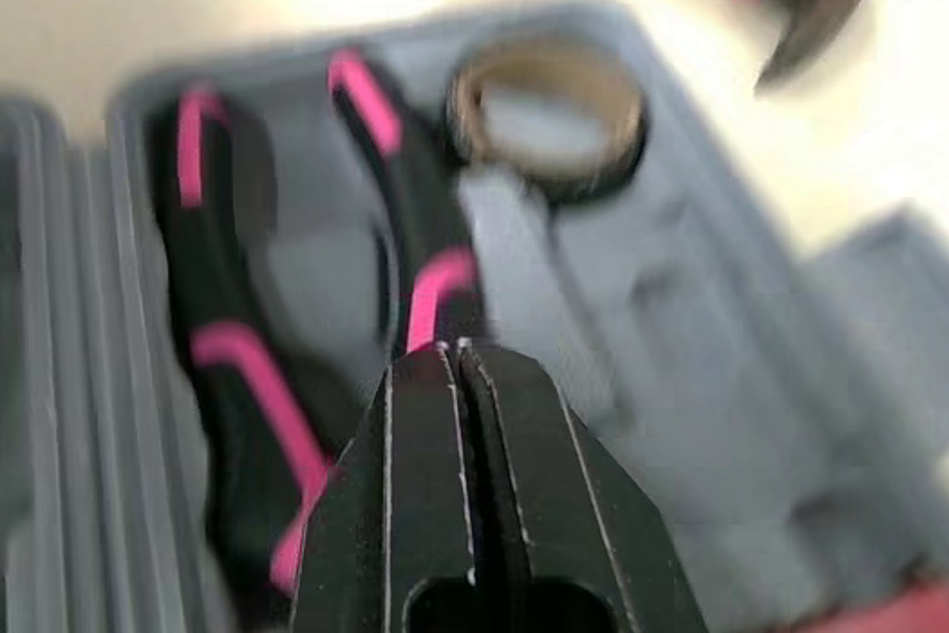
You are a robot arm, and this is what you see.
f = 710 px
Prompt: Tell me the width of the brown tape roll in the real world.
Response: 4.2 cm.

